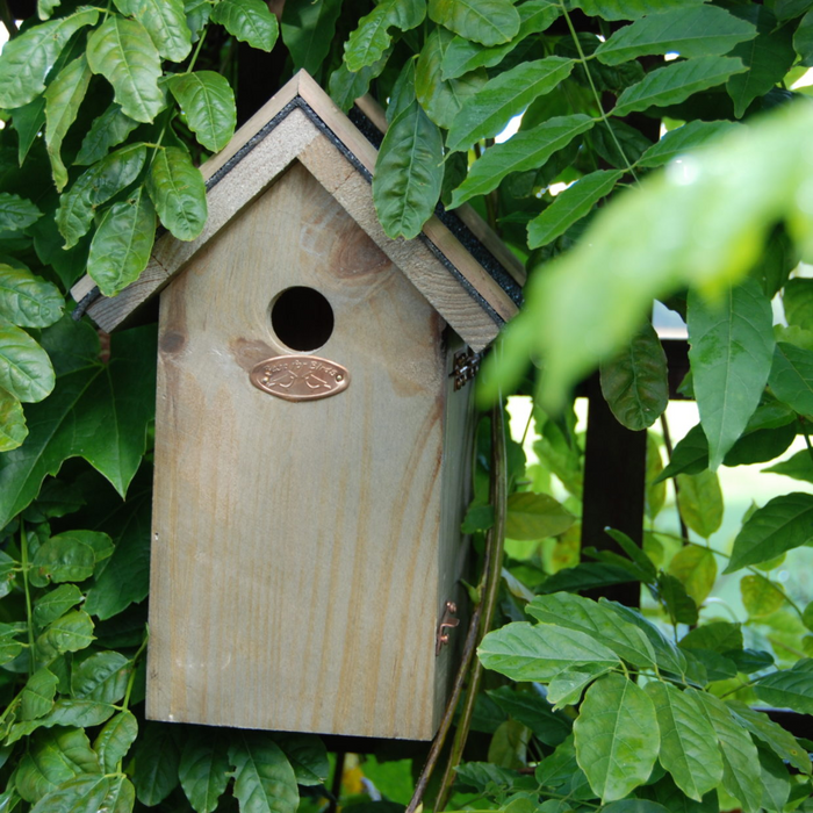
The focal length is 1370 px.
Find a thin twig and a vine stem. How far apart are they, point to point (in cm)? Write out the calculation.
Thin twig: at (487, 597), depth ≈ 68.6 cm
Vine stem: at (27, 595), depth ≈ 65.9 cm
Gap across the image ≈ 22.3 cm
Depth gap = 68.6 - 65.9 = 2.7 cm
Straight-line distance = √(gap across the image² + depth gap²) = √(22.3² + 2.7²) = 22.5 cm
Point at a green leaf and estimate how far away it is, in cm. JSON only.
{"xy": [728, 361], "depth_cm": 50.5}
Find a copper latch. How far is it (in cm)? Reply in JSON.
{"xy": [446, 625], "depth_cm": 63.8}
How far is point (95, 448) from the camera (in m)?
0.66
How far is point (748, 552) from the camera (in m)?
0.63
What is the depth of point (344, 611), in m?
0.63
